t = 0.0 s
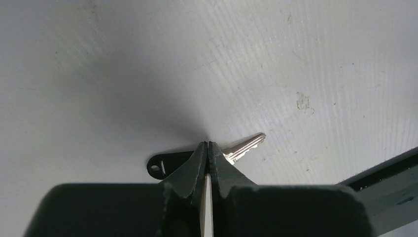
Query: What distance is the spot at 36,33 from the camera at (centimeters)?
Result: 10.3
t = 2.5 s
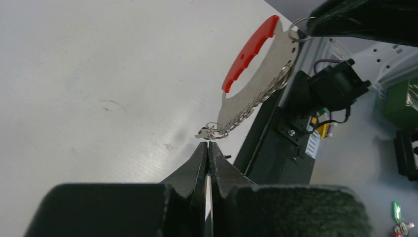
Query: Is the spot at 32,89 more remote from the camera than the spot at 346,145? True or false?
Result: False.
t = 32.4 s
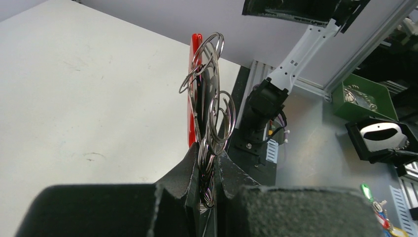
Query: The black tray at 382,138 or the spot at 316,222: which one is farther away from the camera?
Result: black tray at 382,138
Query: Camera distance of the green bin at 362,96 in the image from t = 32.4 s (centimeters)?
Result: 80.8
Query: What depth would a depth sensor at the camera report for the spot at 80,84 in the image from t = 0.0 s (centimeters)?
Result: 11.9
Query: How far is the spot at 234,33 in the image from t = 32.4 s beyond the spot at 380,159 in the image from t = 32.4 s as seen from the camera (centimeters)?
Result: 13.8
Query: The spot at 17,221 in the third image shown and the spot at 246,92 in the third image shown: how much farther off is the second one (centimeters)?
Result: 33.3
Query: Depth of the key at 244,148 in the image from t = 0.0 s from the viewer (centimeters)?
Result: 16.5
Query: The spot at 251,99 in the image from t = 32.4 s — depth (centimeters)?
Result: 50.5
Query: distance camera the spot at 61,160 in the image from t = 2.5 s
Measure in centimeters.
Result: 30.1
